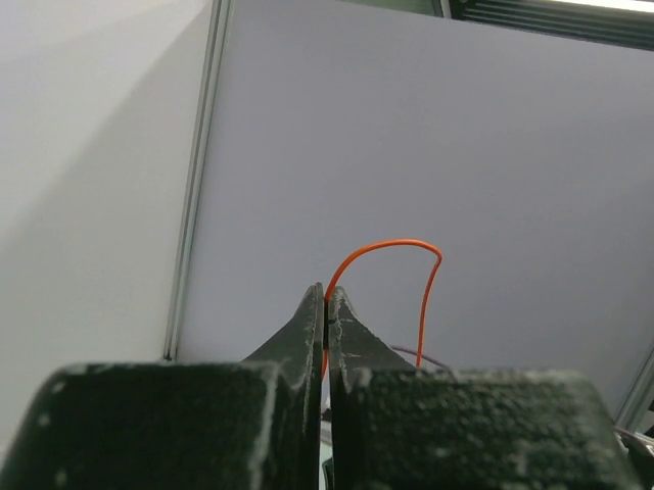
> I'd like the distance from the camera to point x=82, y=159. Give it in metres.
Around 0.691 m
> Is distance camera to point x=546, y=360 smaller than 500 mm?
No
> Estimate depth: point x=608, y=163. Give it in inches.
Around 28.0 in
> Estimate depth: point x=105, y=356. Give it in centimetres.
Around 89.9 cm
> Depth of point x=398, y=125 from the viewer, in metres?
Around 0.815 m
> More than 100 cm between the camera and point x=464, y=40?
No
